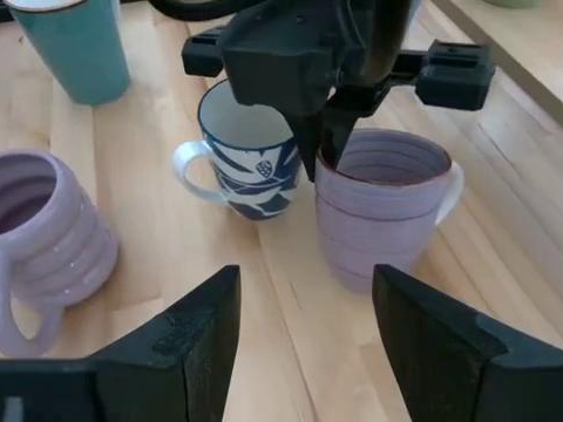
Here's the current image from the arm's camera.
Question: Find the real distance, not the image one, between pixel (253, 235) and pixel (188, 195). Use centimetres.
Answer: About 8.0 centimetres, straight-line.

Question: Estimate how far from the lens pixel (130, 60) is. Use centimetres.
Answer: That's 49.7 centimetres.

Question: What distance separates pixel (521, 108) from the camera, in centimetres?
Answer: The depth is 45.1 centimetres.

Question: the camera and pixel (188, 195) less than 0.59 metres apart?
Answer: Yep

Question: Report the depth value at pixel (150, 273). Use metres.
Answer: That's 0.323 metres.

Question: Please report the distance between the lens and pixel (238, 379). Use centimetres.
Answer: 27.6 centimetres or so.

